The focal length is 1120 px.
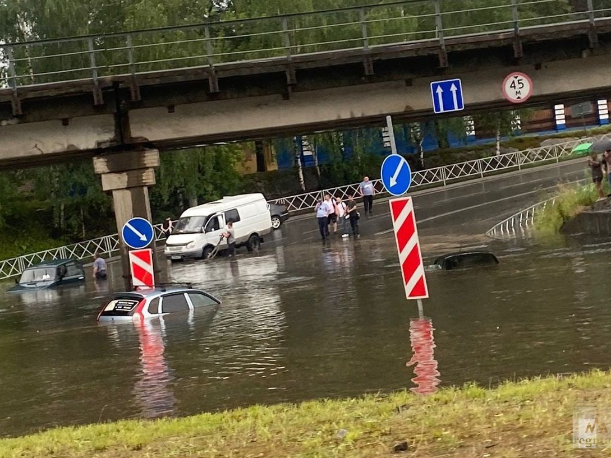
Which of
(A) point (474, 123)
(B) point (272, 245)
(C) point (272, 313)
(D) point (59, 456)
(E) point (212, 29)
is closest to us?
(D) point (59, 456)

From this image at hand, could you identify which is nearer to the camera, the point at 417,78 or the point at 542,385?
the point at 542,385

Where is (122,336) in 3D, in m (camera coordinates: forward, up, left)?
(21.23, -2.05, 3.48)

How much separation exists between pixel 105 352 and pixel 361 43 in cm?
4029

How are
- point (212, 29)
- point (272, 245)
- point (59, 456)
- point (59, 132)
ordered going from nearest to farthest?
point (59, 456)
point (59, 132)
point (272, 245)
point (212, 29)

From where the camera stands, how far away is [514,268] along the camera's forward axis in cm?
2602

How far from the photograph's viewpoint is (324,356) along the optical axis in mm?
15706

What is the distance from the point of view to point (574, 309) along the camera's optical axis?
1798 centimetres

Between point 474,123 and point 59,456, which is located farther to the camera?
point 474,123

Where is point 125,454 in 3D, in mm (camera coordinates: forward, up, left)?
(8792, -1782, 1420)

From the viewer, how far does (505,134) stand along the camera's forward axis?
73316 millimetres

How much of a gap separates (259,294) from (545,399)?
747 inches

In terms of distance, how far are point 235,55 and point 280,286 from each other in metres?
28.6

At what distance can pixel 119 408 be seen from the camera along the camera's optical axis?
1317cm

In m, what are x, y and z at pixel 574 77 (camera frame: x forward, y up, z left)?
(29.95, 4.05, -7.20)

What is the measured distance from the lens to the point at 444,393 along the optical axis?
10.3 m

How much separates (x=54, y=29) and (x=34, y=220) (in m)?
10.7

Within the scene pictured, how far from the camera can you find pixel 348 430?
27.5 ft

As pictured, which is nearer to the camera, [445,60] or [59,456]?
[59,456]

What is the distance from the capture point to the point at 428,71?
96.0ft

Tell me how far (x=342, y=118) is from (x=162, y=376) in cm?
1511

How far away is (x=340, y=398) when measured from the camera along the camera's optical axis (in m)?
11.8

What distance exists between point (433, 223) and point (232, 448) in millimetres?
36680
